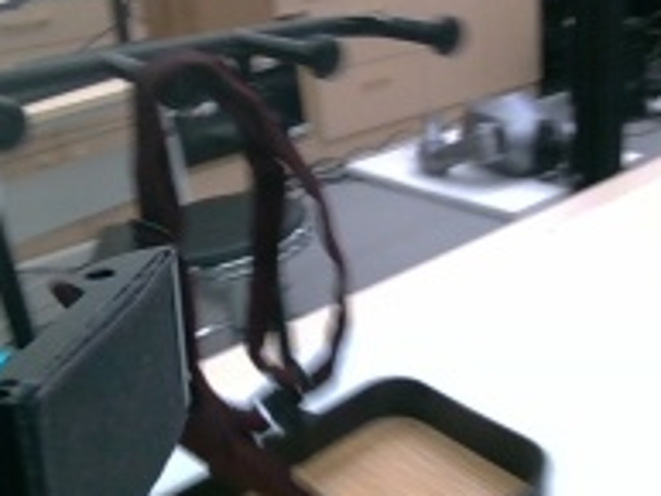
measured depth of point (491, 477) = 296 mm
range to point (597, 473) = 302 mm
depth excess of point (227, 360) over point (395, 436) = 117 mm
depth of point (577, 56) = 1438 mm
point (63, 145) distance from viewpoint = 1828 mm
